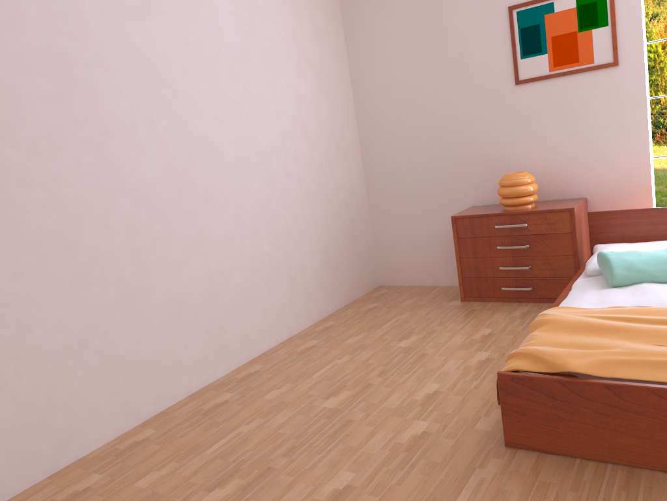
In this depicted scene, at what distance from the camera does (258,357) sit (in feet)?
11.8

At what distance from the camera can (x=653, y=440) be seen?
1.89 meters

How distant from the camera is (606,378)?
198 centimetres

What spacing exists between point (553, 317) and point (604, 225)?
1.47 meters

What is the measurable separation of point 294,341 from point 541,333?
6.00 ft

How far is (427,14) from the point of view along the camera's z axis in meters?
4.22

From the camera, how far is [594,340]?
222cm

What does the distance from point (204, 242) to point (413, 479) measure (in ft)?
5.97

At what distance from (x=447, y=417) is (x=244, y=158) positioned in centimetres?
200

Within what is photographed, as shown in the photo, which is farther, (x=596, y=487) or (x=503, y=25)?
(x=503, y=25)

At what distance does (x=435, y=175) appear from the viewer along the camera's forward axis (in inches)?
176

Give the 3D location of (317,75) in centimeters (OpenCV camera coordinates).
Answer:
(-12, -129, 428)

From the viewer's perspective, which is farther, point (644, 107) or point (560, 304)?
point (644, 107)

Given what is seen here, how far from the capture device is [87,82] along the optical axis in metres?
2.71

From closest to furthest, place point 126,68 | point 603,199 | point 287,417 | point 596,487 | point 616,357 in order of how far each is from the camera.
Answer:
1. point 596,487
2. point 616,357
3. point 287,417
4. point 126,68
5. point 603,199

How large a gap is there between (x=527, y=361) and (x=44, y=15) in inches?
98.5

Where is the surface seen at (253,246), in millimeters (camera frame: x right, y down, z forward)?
(-503, -27, 3641)

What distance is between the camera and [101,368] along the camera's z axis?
2.72m

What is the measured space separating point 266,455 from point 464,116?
2.88m

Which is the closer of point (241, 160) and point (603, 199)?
point (241, 160)

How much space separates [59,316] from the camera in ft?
8.41

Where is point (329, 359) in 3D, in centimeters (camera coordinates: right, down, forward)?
(-2, 64, 339)

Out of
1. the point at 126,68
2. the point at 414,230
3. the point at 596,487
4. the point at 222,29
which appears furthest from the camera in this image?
the point at 414,230
